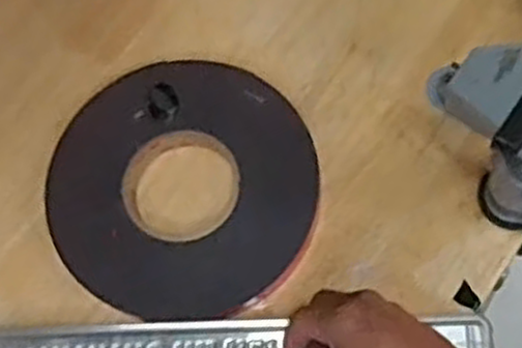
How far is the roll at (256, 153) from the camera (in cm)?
56.3
